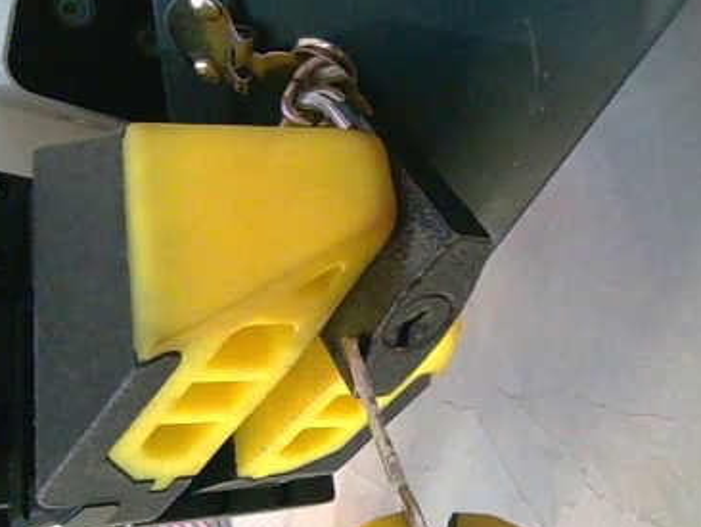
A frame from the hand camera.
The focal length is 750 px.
Give the depth of point (x=414, y=183) relative to the camera. Use a full sentence. Relative to the camera, point (x=414, y=183) sits at a depth of 0.10 meters.
What's the camera depth reading for point (x=286, y=372)? Use a full sentence. The distance between the lens and point (x=286, y=372) is 0.11 meters.
Say which is more distant from the camera: point (x=408, y=248) or point (x=552, y=460). Use a full sentence. Of point (x=408, y=248) and point (x=552, y=460), the one with the larger depth is point (x=552, y=460).
Which of these is closer to the viewer: point (x=81, y=234) or point (x=675, y=125)? Use a full sentence. When point (x=81, y=234) and point (x=675, y=125) are compared by distance to the camera, the closer is point (x=81, y=234).
dist point (x=408, y=248) to point (x=81, y=234)? Use a full sentence. The estimated distance from point (x=81, y=234) to point (x=408, y=248) is 0.05 meters.
What's the 3D distance point (x=552, y=460) to point (x=675, y=125)? Use a full sentence. Point (x=675, y=125) lies at a distance from point (x=552, y=460) of about 0.10 meters.
Estimate how far from the lens point (x=20, y=186) is. Use a full sentence. Along the camera's viewing axis, point (x=20, y=186) is 0.15 meters out.
